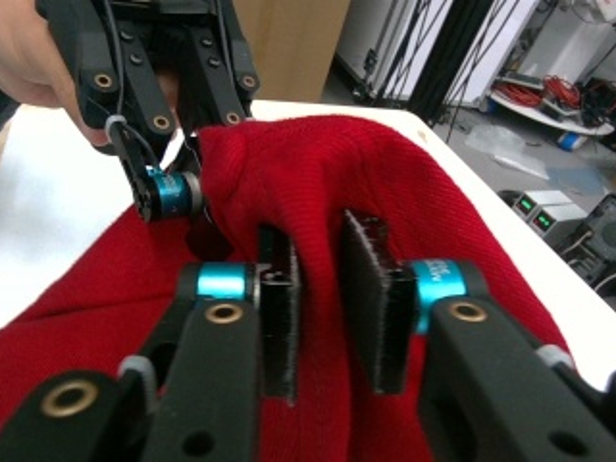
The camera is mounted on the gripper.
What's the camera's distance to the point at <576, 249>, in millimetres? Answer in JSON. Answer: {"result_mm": 1633}
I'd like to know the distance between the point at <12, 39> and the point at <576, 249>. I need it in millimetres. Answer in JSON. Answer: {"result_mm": 1853}
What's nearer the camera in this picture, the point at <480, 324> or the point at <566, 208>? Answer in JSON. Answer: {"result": "point at <480, 324>"}
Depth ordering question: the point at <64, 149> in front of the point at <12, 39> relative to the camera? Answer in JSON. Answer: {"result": false}
